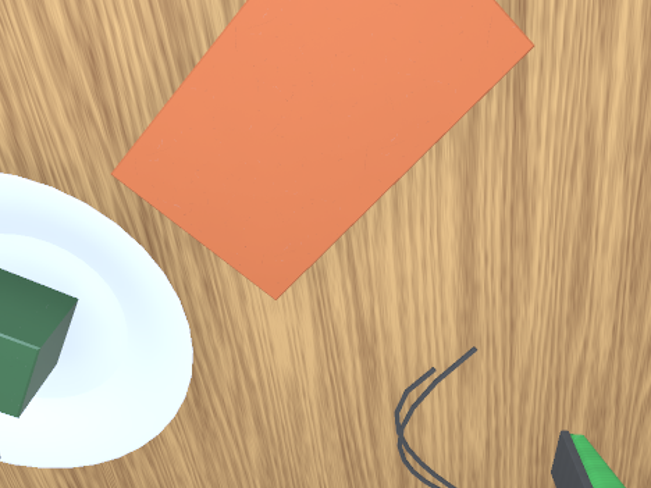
Tell which is farther away: the box at (323, 92) or the plate at (46, 245).
The plate

From where this photo was taken, how far away is pixel (580, 257)? Report lengths in mm.
382 mm

What's the length of the vector from the plate at (46, 245) to pixel (330, 138)? Report lengths in mm.
190 mm

Along the viewing direction, how far away is pixel (636, 455)? Report lengths in mm.
448 mm

How far into the scene is pixel (541, 28), counting from the camera? Report lengths in mm.
329 mm

closer one? pixel (330, 138) / pixel (47, 160)
Pixel (330, 138)

